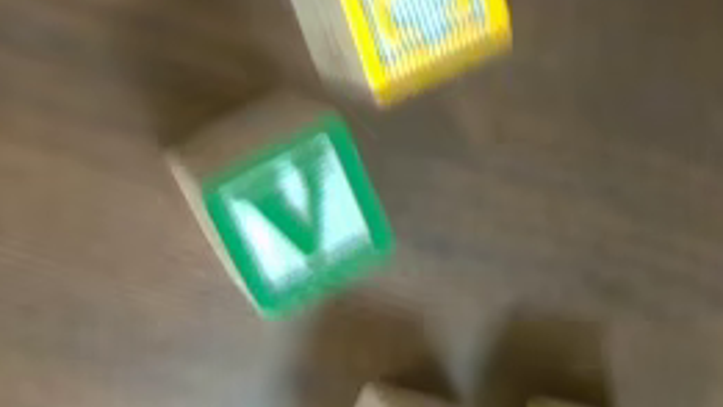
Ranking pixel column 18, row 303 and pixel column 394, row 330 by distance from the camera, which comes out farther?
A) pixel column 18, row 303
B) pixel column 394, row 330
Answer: B
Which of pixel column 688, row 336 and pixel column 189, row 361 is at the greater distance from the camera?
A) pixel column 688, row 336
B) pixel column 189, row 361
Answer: A
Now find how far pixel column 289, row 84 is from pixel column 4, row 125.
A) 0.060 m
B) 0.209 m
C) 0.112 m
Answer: A
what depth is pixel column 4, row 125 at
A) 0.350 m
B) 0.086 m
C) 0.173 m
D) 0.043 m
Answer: C
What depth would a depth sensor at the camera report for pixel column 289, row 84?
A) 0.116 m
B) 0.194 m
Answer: B
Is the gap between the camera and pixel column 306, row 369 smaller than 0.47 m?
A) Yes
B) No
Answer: A
